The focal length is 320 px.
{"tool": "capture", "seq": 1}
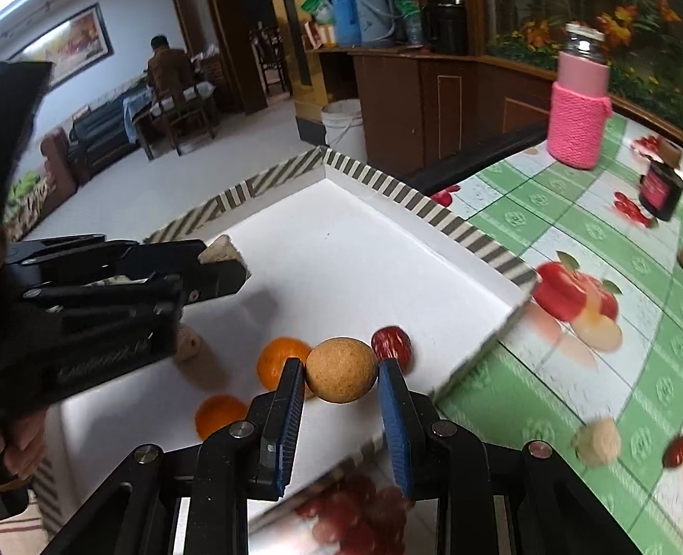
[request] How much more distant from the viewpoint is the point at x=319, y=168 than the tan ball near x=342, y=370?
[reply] The point at x=319, y=168 sits 0.187 m further back.
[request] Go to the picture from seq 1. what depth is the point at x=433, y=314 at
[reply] It's about 0.195 m away.
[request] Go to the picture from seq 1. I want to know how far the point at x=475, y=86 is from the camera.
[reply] It's roughly 1.101 m from the lens.
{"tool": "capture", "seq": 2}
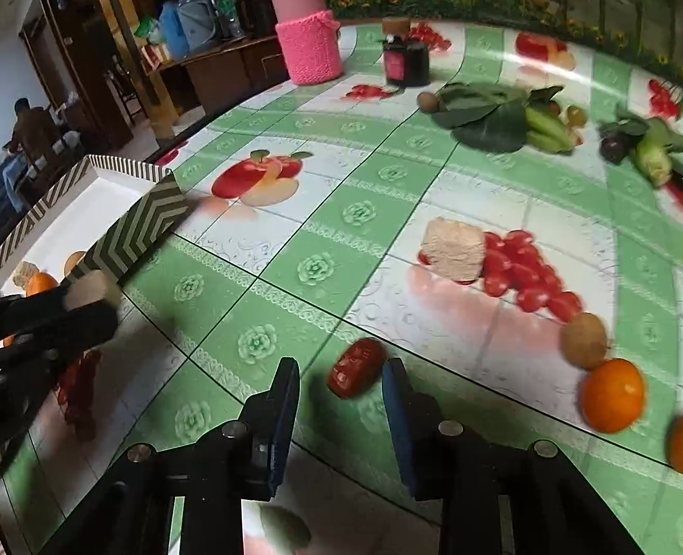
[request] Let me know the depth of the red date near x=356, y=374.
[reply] I'd say 0.120 m.
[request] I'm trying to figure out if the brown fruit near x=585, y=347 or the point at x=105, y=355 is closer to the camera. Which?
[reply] The brown fruit near x=585, y=347, it seems.
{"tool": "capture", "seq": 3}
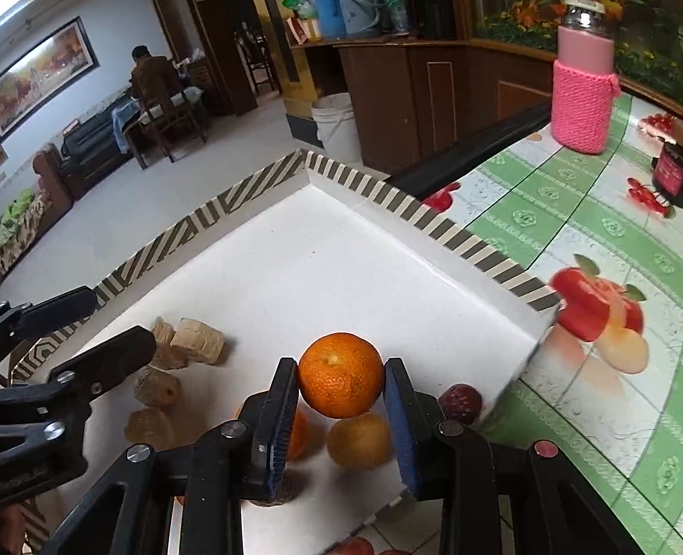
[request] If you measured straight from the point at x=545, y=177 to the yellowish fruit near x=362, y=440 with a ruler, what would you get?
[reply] About 0.287 m apart.
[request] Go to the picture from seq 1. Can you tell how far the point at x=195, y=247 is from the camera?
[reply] It's 0.173 m away.
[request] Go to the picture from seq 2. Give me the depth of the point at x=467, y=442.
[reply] Estimated at 0.069 m.
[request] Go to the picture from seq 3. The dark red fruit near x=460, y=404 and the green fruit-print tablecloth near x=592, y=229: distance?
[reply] Approximately 0.200 m.
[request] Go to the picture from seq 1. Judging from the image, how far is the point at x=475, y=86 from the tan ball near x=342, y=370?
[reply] Roughly 1.423 m.
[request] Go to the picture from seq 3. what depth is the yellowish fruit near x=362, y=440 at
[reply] Maybe 0.122 m.
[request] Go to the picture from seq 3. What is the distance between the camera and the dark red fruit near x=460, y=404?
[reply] I'd estimate 0.125 m.
